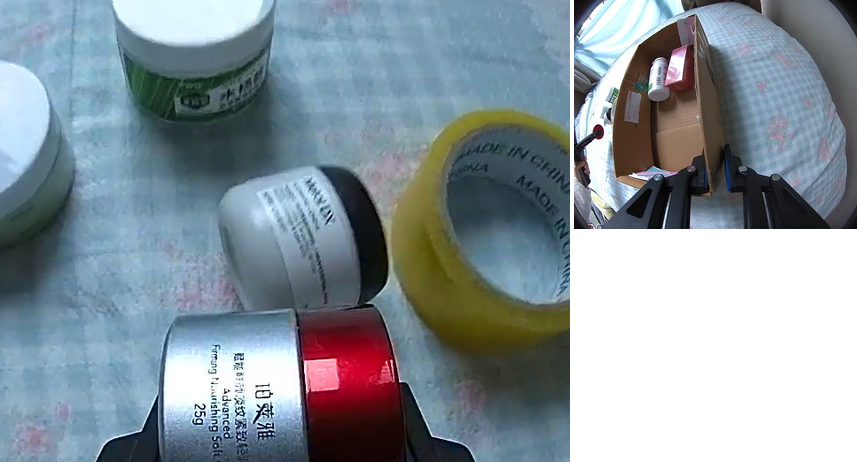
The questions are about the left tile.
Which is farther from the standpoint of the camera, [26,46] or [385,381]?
[26,46]

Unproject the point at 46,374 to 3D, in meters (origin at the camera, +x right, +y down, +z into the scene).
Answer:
(-0.091, 0.053, 0.188)

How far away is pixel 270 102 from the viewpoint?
0.246 meters

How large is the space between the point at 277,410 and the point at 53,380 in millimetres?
135

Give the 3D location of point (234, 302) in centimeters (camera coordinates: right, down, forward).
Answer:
(-1.9, 2.7, 20.8)

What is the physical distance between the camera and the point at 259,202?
6.87 inches

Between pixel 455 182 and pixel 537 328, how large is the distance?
0.085 m

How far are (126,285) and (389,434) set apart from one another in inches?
5.60

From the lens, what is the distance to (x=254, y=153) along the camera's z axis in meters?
0.234

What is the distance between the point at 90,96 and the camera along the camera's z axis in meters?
0.238

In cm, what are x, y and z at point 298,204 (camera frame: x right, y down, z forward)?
(0.4, -0.8, 17.3)

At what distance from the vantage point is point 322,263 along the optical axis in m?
0.169

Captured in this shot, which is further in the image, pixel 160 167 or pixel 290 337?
pixel 160 167

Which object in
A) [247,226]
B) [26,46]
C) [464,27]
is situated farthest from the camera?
[464,27]

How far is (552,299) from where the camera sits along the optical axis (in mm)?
220

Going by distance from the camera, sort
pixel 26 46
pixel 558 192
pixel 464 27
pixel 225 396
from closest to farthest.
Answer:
pixel 225 396 < pixel 558 192 < pixel 26 46 < pixel 464 27

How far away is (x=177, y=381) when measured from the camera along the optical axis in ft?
0.299

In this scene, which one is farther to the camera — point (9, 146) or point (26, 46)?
point (26, 46)

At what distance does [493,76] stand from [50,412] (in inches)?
10.27

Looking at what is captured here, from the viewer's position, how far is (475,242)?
0.747ft

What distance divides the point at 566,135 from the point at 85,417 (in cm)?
22.4

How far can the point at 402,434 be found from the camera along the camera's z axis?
0.087m

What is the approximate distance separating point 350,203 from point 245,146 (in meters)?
0.076
